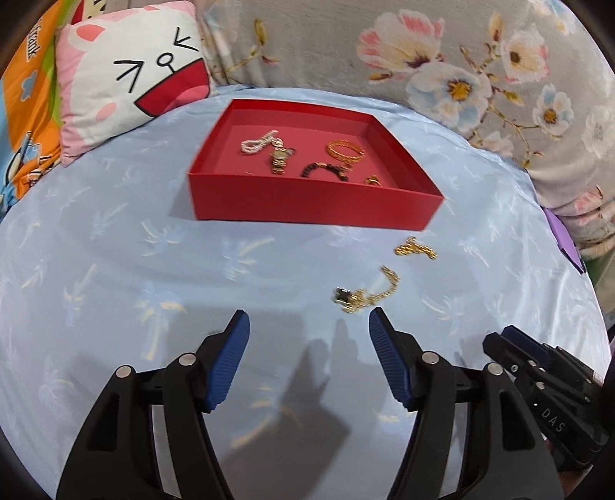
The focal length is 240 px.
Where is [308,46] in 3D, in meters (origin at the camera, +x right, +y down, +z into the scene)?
(0.003, -0.447, 0.380)

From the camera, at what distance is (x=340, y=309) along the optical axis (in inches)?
6.62

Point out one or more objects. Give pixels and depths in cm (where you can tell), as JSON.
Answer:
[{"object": "gold bangle", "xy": [345, 150]}, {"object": "gold watch", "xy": [280, 157], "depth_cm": 26.7}, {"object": "cat-face cushion", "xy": [131, 77]}, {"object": "ring", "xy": [373, 180]}, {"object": "floral blanket", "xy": [423, 57]}, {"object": "black bead bracelet", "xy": [329, 167]}]

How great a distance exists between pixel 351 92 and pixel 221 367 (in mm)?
593

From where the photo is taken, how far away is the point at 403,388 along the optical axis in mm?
66

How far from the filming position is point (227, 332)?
0.091 m

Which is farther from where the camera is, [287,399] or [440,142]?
[440,142]

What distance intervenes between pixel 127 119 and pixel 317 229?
397 mm

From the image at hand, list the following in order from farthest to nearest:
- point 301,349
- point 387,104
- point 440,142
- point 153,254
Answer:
1. point 387,104
2. point 440,142
3. point 153,254
4. point 301,349

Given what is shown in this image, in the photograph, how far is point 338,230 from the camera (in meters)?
0.221

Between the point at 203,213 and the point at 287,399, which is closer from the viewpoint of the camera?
the point at 287,399

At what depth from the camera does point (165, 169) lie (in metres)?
0.242

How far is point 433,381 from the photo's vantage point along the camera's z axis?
0.060m

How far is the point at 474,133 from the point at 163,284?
735 millimetres

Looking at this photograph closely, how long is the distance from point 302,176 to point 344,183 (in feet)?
0.306

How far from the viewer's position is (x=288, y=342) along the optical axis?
0.479 feet

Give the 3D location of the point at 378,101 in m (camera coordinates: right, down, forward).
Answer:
(0.165, -0.346, 0.459)

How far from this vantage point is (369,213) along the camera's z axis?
8.55 inches
